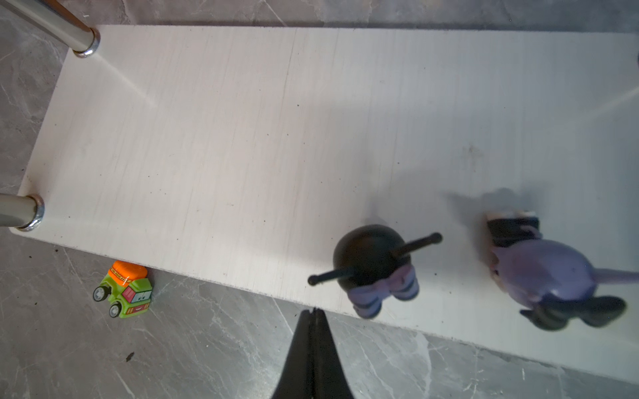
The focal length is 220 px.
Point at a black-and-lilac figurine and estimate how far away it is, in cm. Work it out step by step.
Pixel: (549, 277)
Edges: (524, 316), (565, 245)
Span in pixels = sqrt((565 - 524)^2 + (316 - 245)^2) = 82 px
Actual span ≈ 3.7 cm
Depth = focal length * actual span / span in pixels = 220 * 3.7 / 82 = 9.9 cm
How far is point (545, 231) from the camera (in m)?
0.135
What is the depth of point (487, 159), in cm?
14.7
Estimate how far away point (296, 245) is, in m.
0.157
